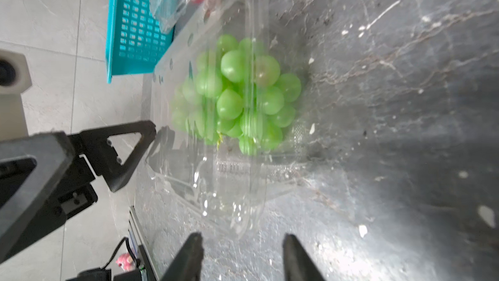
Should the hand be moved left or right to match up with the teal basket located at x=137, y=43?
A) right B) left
B)
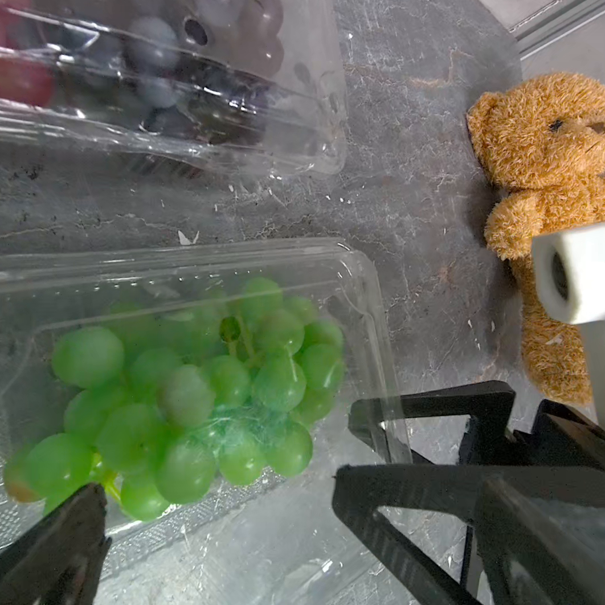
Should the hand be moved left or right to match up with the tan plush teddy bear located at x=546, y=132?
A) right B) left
A)
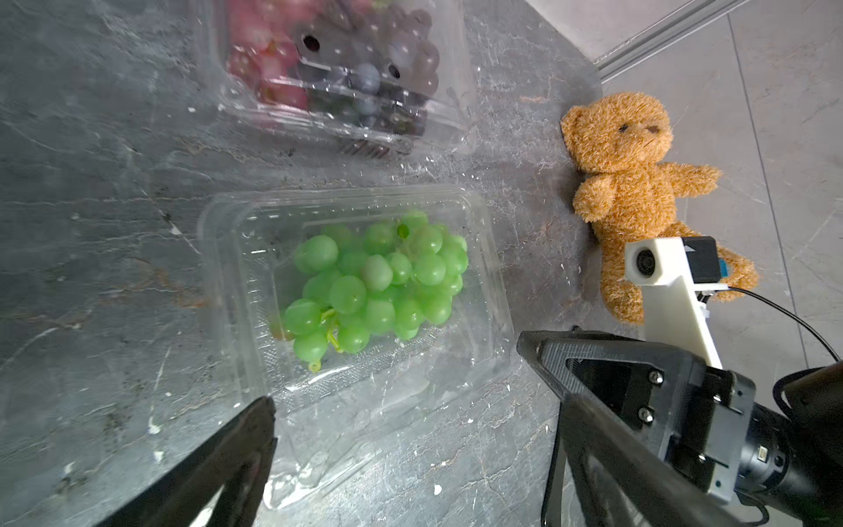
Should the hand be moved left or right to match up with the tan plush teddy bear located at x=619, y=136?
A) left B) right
B)
